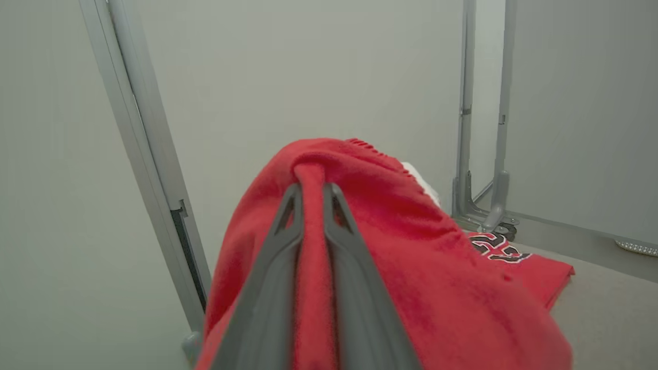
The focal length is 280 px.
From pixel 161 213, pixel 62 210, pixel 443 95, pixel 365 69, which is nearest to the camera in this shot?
pixel 62 210

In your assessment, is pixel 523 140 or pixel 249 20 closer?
pixel 249 20

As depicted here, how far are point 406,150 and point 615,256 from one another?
0.68 m

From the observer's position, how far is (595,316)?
33.9cm

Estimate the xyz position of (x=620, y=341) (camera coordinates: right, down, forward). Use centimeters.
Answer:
(32.5, 17.4, 30.5)

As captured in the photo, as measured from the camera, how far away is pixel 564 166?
0.78m

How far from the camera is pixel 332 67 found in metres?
0.61

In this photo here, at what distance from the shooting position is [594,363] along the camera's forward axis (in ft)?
0.93

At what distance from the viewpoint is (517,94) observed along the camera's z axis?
2.585 feet

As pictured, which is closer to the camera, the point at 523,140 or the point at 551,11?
the point at 551,11

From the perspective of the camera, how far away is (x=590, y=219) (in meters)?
0.79

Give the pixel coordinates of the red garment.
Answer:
[412, 274]

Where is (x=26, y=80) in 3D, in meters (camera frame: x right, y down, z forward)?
(-0.370, -0.128, 0.310)

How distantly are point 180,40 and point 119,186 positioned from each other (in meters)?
0.24

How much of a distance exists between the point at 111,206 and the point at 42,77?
18.8 centimetres

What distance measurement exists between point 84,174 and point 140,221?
0.10m

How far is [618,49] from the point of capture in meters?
0.62

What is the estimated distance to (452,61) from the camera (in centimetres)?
90.2
